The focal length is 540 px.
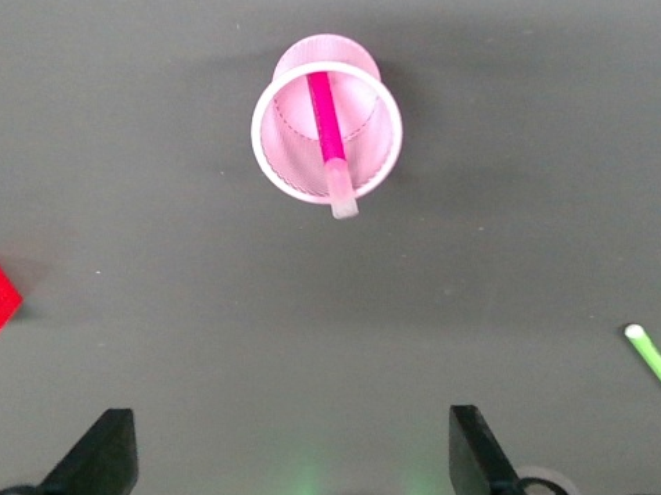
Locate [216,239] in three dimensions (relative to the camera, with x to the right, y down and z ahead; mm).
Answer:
(-100, -7, 475)

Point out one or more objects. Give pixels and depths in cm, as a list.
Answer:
- marker (324, 122): 34.4 cm

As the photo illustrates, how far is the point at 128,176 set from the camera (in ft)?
1.448

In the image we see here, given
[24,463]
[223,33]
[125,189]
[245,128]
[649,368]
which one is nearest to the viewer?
[223,33]

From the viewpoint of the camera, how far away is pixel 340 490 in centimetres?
67.3

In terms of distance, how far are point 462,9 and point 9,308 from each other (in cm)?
46.3

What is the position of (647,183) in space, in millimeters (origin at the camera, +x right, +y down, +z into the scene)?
(265, -53, 446)

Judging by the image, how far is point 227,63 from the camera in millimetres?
392

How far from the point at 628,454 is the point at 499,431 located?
0.165 m

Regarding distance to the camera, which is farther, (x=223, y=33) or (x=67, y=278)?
(x=67, y=278)

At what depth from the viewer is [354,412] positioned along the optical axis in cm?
59.6

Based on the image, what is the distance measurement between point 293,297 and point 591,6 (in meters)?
0.337

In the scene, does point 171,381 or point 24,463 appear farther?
point 24,463

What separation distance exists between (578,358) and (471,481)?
19.02 inches

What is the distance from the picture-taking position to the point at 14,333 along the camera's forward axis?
0.533 metres

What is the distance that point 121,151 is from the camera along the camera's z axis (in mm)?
429

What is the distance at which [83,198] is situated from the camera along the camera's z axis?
1.484 feet

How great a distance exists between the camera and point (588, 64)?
393mm
